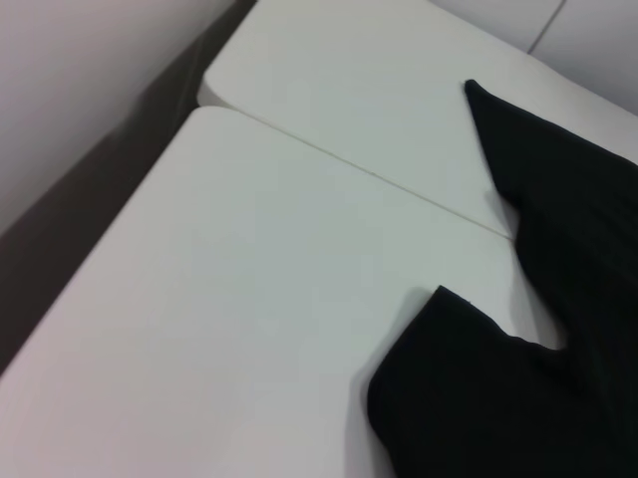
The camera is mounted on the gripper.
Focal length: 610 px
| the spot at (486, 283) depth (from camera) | 37.2 cm |
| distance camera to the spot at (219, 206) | 31.7 cm |
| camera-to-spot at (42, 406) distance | 19.8 cm |
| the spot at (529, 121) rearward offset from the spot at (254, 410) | 39.7 cm |
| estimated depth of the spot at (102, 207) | 45.4 cm |
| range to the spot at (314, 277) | 30.6 cm |
